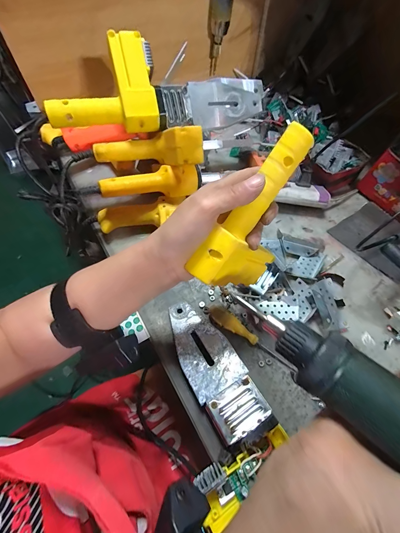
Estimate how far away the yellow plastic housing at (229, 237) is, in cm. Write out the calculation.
Edge pixels: (313, 137), (205, 284)
Physical size ≈ 17.1 cm
Apparent size = √((313 - 205)² + (284 - 137)²) = 182 px
Focal length ≈ 240 px
Distance from the camera = focal length × physical size / apparent size = 240 × 17.1 / 182 = 22.5 cm
